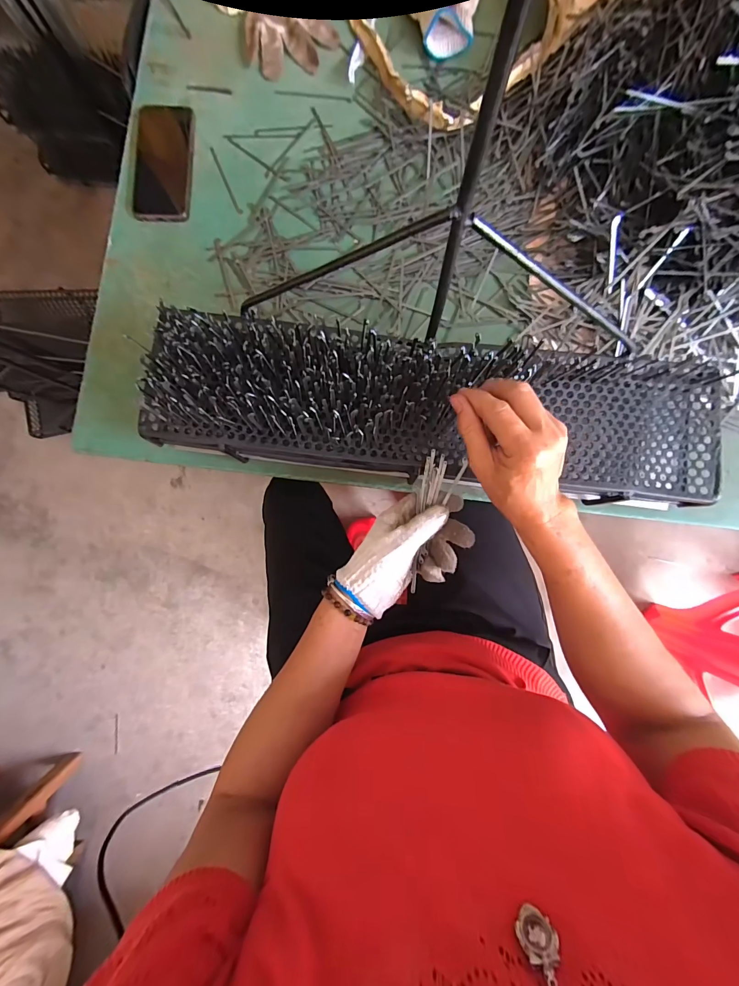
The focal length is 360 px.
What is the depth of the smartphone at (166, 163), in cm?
50.5
